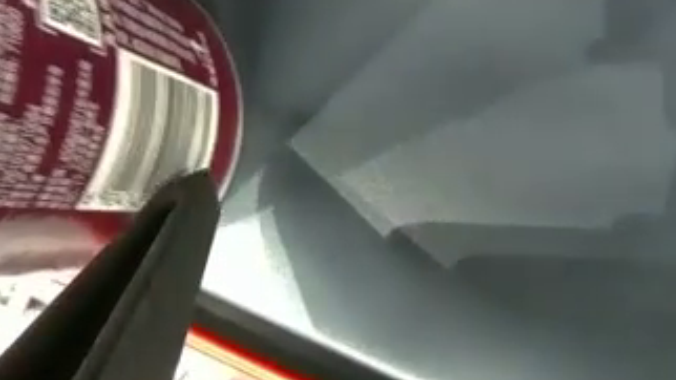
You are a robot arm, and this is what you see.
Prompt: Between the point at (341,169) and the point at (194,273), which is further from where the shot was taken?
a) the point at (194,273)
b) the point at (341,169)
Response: b) the point at (341,169)

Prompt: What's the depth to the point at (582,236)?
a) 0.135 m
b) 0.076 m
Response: a) 0.135 m

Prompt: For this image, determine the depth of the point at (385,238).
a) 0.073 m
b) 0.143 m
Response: b) 0.143 m

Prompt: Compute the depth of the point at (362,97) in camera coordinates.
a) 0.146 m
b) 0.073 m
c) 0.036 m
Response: a) 0.146 m

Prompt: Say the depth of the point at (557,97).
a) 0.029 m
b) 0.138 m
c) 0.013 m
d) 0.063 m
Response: b) 0.138 m

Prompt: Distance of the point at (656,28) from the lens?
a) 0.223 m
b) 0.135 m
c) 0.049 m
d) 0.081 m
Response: b) 0.135 m

